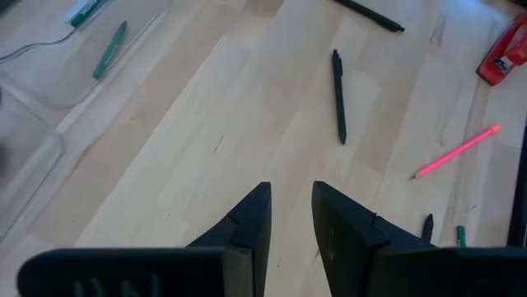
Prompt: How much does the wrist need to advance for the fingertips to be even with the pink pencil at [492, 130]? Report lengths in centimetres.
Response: 28.7 cm

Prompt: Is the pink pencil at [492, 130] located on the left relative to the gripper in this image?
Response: No

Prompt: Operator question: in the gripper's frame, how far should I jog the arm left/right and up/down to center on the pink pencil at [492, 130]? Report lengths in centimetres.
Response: Right: 32.9 cm and down: 5.1 cm

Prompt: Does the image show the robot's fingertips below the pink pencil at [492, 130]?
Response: Yes

